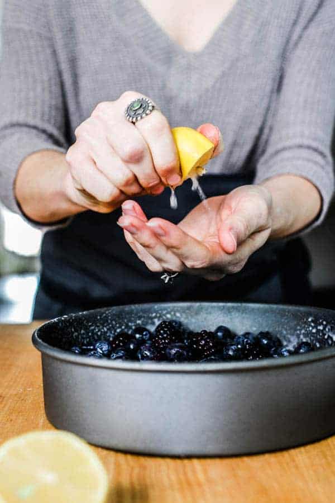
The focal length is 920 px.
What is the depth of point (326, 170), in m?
1.012
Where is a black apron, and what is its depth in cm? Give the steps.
Pixel: (127, 280)
Edge pixels: (42, 264), (308, 262)
Size in the image = √((308 − 42)² + (264 − 262)²) = 266 px
Real size ≈ 29.8 cm
Distance = focal length × real size / size in the image = 920 × 29.8 / 266 = 103.1 cm
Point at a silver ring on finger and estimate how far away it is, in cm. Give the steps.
Pixel: (139, 109)
Edge pixels: (125, 117), (152, 101)
Size in the image = √((152 − 125)² + (117 − 101)²) = 31 px
Real size ≈ 2.2 cm
Distance = focal length × real size / size in the image = 920 × 2.2 / 31 = 65.3 cm
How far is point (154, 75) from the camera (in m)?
1.016
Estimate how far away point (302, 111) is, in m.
1.016
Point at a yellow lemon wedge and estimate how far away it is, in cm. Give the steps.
Pixel: (192, 151)
Edge pixels: (186, 127), (198, 175)
Size in the image = √((198 − 186)² + (175 − 127)²) = 49 px
Real size ≈ 3.7 cm
Distance = focal length × real size / size in the image = 920 × 3.7 / 49 = 69.5 cm
